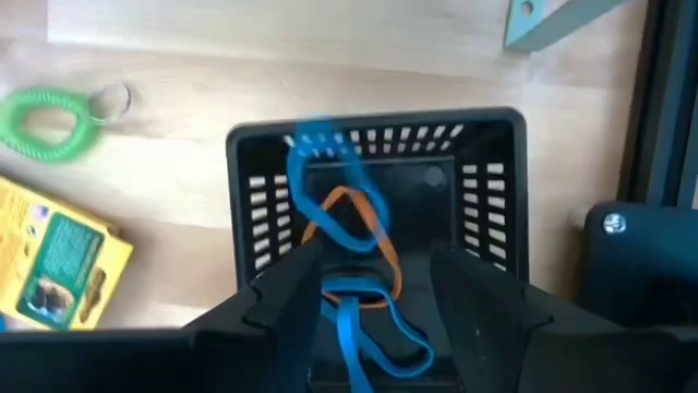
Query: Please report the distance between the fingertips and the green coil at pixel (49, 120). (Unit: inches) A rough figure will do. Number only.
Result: 8
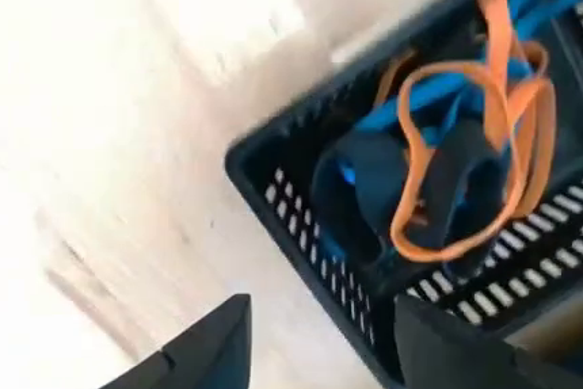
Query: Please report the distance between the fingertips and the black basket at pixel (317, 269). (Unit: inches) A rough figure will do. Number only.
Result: 2
